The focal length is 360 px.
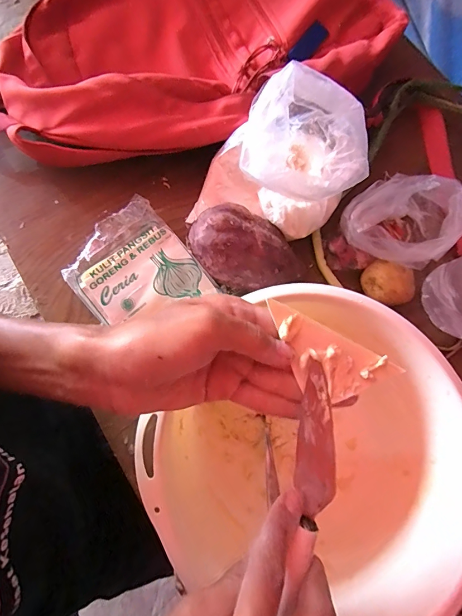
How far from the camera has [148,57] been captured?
0.427m

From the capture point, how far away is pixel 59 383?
22.6cm

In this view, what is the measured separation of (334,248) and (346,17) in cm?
29.8

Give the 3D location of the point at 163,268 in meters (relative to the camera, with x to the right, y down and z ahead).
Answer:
(-0.066, -0.039, 0.344)

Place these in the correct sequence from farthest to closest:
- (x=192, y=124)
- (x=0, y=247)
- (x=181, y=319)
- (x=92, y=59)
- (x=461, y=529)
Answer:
(x=0, y=247)
(x=92, y=59)
(x=192, y=124)
(x=461, y=529)
(x=181, y=319)

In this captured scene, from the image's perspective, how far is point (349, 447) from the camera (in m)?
0.391

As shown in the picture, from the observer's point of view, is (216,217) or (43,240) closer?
(216,217)

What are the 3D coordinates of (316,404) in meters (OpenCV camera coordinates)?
(0.051, 0.057, 0.239)

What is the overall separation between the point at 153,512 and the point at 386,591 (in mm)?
180

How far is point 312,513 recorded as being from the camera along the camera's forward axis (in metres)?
0.239

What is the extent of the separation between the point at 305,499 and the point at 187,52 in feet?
1.581

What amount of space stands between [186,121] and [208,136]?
1.12 inches

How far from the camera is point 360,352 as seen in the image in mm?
249

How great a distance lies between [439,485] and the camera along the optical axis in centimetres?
32.7

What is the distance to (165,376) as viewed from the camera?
21.2 cm

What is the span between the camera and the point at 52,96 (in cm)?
32.3

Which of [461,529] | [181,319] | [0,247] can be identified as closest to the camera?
[181,319]

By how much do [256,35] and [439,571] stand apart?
55.8 cm

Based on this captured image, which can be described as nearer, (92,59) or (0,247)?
(92,59)

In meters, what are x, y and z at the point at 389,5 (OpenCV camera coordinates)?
(0.208, -0.399, 0.452)

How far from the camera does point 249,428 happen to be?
14.43 inches

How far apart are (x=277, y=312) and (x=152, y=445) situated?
134 millimetres

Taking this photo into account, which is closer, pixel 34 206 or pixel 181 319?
pixel 181 319
